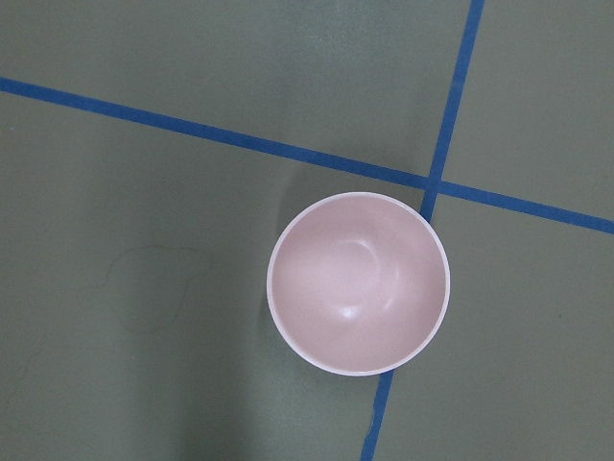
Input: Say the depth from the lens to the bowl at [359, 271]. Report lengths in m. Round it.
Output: approx. 0.35 m
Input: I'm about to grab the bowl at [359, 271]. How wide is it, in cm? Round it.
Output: approx. 12 cm
